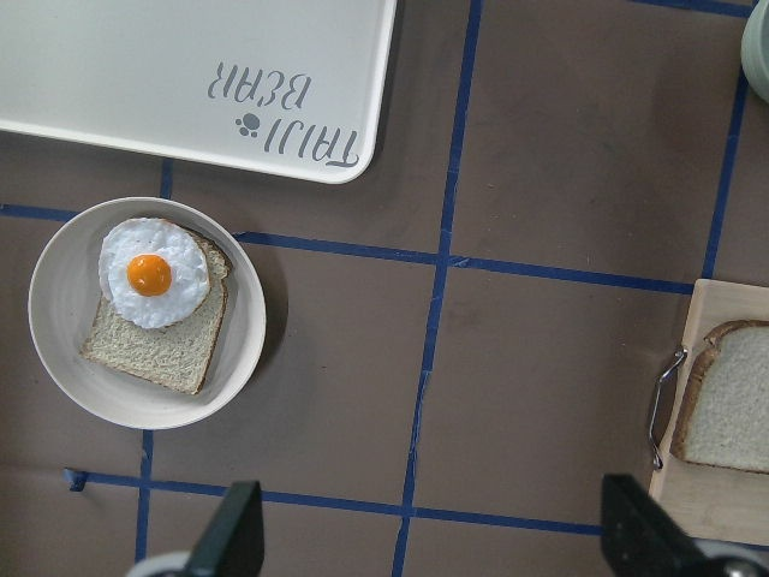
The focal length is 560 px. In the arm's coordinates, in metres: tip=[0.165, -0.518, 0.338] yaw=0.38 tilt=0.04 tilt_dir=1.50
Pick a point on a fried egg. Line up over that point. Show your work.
Fried egg: pixel (153, 271)
Spot straight below the gripper: (395, 324)
Offset right in the picture ≈ -0.197 m
Offset up in the picture ≈ 0.054 m
Picture right, in the arm's axes = (cos(yaw), sin(yaw)) = (cos(0.38), sin(0.38)) = (0.929, 0.371)
Picture up, in the arm's axes = (-sin(yaw), cos(yaw)) = (-0.371, 0.929)
Move = offset right × picture right + offset up × picture up = -0.197 × (0.929, 0.371) + 0.054 × (-0.371, 0.929) = (-0.203, -0.023) m
New position = tip + move = (0.165, -0.518) + (-0.203, -0.023) = (-0.038, -0.541) m
Distance to move = √((-0.203)² + (-0.023)²) = 0.204 m
Lined up before moving (within 0.02 m)? 0.204 ≥ 0.02, so no
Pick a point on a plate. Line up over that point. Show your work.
Plate: pixel (65, 291)
Spot straight below the gripper: (395, 324)
Offset right in the picture ≈ -0.284 m
Offset up in the picture ≈ 0.038 m
Picture right, in the arm's axes = (cos(yaw), sin(yaw)) = (cos(0.38), sin(0.38)) = (0.929, 0.371)
Picture up, in the arm's axes = (-sin(yaw), cos(yaw)) = (-0.371, 0.929)
Move = offset right × picture right + offset up × picture up = -0.284 × (0.929, 0.371) + 0.038 × (-0.371, 0.929) = (-0.278, -0.070) m
New position = tip + move = (0.165, -0.518) + (-0.278, -0.070) = (-0.113, -0.588) m
Distance to move = √((-0.278)² + (-0.070)²) = 0.287 m
Lined up before moving (within 0.02 m)? 0.287 ≥ 0.02, so no
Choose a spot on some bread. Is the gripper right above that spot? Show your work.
Bread: pixel (722, 426)
Spot straight below the gripper: (395, 324)
Offset right in the picture ≈ 0.285 m
Offset up in the picture ≈ -0.095 m
Picture right, in the arm's axes = (cos(yaw), sin(yaw)) = (cos(0.38), sin(0.38)) = (0.929, 0.371)
Picture up, in the arm's axes = (-sin(yaw), cos(yaw)) = (-0.371, 0.929)
Move = offset right × picture right + offset up × picture up = 0.285 × (0.929, 0.371) + (-0.095) × (-0.371, 0.929) = (0.300, 0.017) m
New position = tip + move = (0.165, -0.518) + (0.300, 0.017) = (0.465, -0.501) m
Distance to move = √(0.300² + 0.017²) = 0.300 m
Lined up (within 0.02 m)? 0.300 ≥ 0.02, so no
